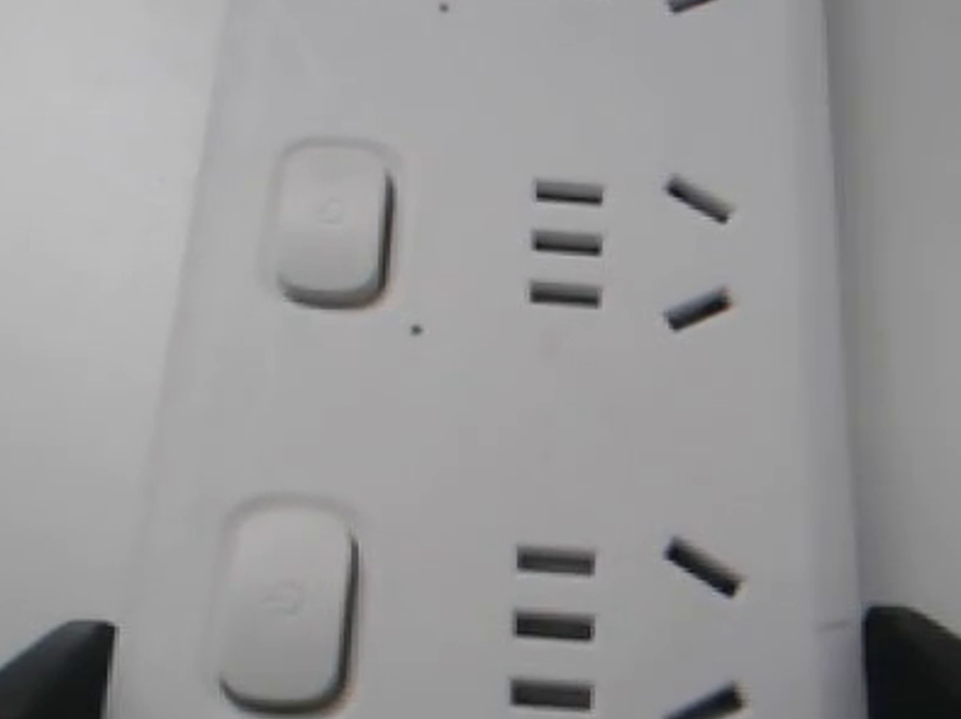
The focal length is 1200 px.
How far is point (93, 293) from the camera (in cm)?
15.6
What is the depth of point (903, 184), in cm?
16.8
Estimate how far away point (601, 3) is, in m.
0.14
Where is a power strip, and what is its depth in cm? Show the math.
Location: (523, 435)
Edge pixels: (157, 458), (847, 458)
Size in the image = 847 − 157 = 690 px
Actual size ≈ 6.8 cm
Depth = focal length × actual size / size in the image = 1200 × 6.8 / 690 = 11.8 cm
